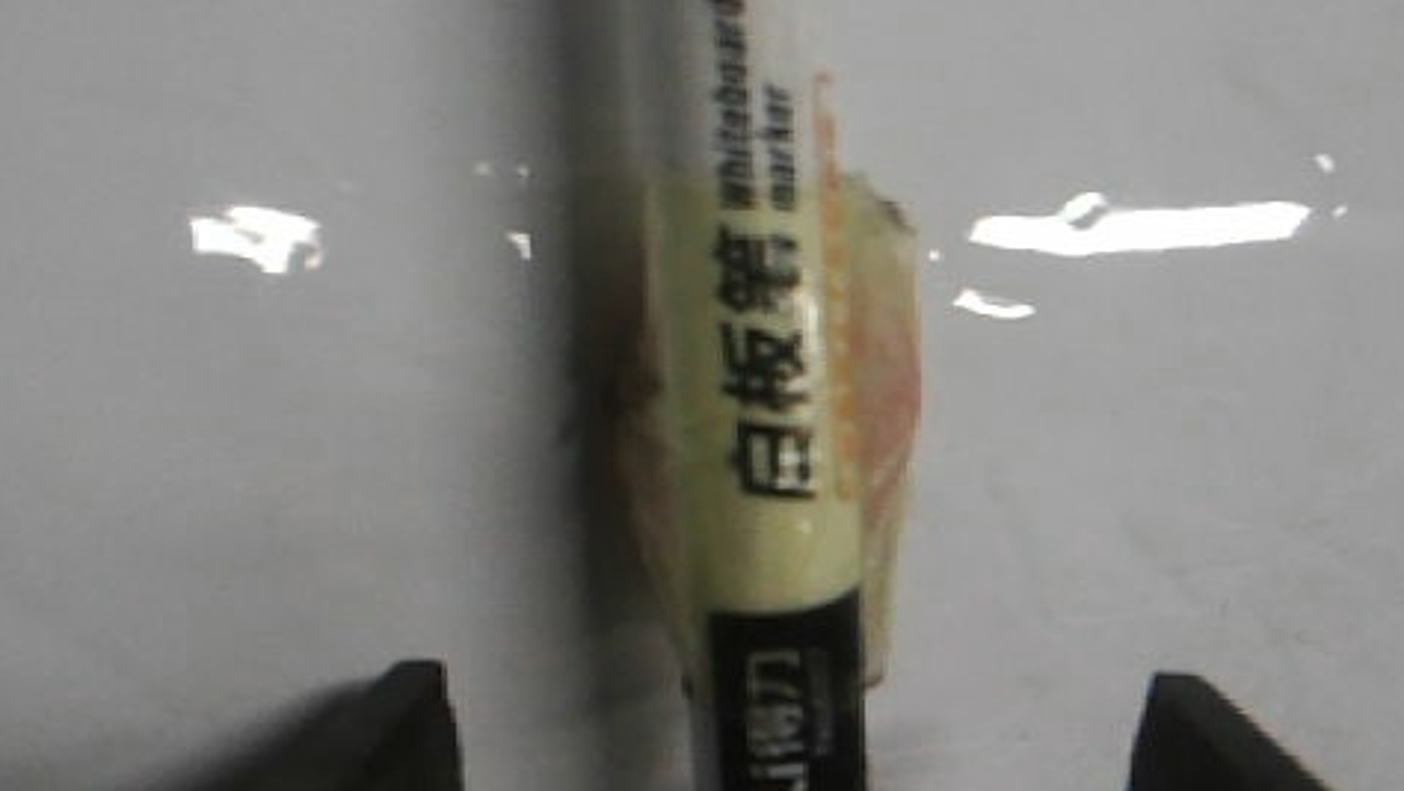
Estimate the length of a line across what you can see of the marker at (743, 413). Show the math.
Real span ≈ 1.5 cm
Opposite edges: (666, 418), (853, 408)
Span in pixels = √((853 - 666)² + (418 - 408)²) = 187 px
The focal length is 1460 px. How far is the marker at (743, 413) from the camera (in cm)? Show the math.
Depth = focal length × real span / span in pixels = 1460 × 1.5 / 187 = 11.7 cm
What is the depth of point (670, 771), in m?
0.144
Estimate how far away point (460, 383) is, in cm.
12.8
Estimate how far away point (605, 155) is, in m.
0.130
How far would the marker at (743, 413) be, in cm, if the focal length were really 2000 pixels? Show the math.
Depth = focal length × real span / span in pixels = 2000 × 1.5 / 187 = 16.0 cm
